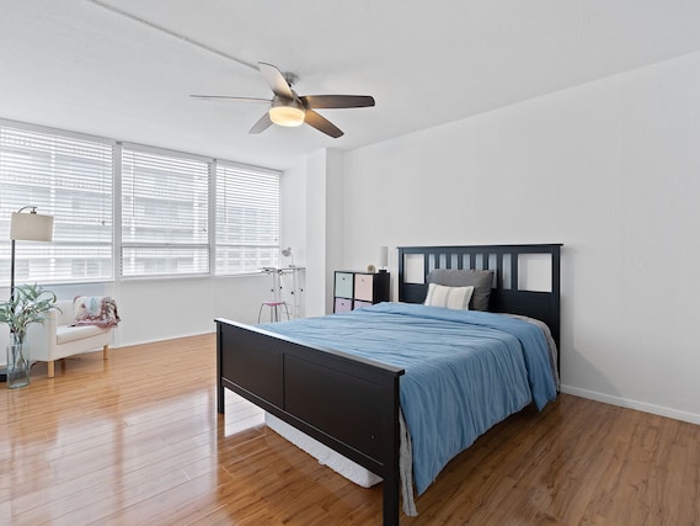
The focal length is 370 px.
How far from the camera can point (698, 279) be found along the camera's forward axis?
8.75 feet

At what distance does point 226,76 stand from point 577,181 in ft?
10.2

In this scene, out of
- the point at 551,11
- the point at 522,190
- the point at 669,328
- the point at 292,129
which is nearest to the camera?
the point at 551,11

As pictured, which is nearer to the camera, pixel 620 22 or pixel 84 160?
pixel 620 22

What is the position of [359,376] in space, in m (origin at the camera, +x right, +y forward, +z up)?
(0.05, 1.79, -0.54)

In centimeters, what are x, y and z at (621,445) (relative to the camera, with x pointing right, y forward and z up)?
(175, 239, -117)

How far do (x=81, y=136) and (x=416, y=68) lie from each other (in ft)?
13.5

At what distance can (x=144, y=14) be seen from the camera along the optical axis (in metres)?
2.32

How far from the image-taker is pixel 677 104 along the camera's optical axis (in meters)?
2.76

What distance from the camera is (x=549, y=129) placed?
338cm

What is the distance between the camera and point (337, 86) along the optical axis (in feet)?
10.7

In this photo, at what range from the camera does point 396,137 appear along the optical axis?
466 centimetres

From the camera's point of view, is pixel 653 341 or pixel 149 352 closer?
pixel 653 341

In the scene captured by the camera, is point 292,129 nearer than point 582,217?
No

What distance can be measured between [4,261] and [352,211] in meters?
4.05

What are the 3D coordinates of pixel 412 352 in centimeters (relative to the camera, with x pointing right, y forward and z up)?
(36, 215, -52)

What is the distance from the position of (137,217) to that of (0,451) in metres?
3.31

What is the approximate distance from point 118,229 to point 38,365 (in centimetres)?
178

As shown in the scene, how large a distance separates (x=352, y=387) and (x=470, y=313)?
167 centimetres

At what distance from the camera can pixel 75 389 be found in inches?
130

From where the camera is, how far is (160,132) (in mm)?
4485

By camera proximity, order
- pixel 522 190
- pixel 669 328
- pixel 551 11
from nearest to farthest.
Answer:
pixel 551 11
pixel 669 328
pixel 522 190

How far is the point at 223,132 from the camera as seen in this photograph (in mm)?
4491
